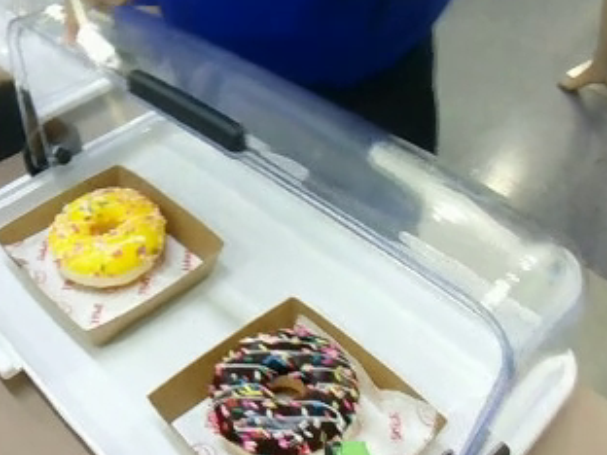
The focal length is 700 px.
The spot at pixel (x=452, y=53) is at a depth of 250 cm.
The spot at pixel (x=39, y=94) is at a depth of 61 cm.
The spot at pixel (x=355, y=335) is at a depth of 51 cm.
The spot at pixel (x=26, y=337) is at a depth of 49 cm.
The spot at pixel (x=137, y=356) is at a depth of 48 cm.
